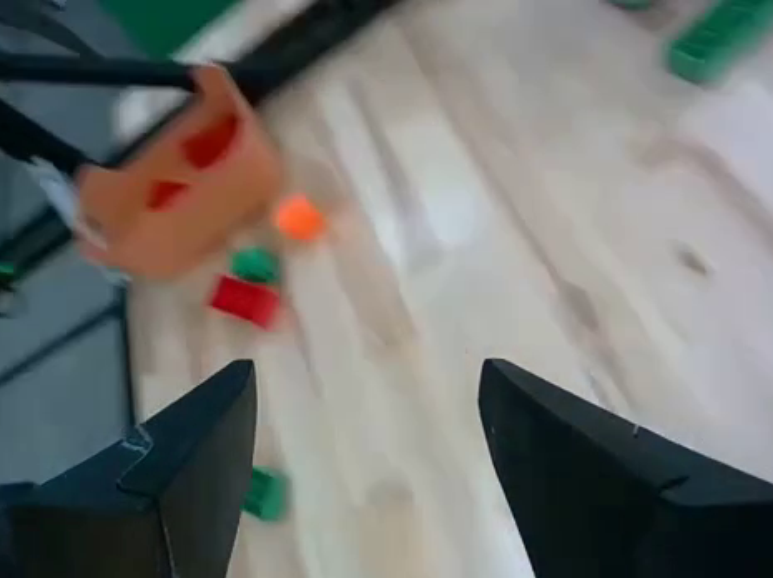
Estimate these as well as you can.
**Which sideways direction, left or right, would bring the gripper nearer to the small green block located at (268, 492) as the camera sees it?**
left

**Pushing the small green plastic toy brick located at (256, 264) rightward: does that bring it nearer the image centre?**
yes

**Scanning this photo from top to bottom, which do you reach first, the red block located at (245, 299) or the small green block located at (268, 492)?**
the red block

